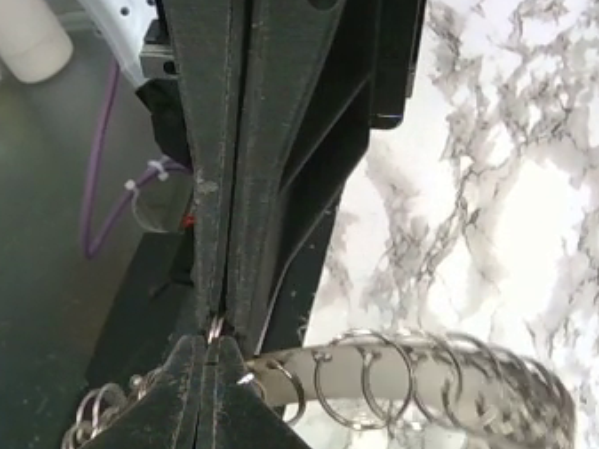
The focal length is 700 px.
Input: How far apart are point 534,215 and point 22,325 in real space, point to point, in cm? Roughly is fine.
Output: about 40 cm
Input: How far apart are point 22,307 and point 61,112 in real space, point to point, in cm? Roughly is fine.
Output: about 25 cm
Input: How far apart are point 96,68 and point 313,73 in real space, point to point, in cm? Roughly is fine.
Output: about 68 cm
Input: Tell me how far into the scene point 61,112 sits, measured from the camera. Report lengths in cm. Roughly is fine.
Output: about 73 cm
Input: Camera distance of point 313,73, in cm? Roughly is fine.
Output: about 15 cm
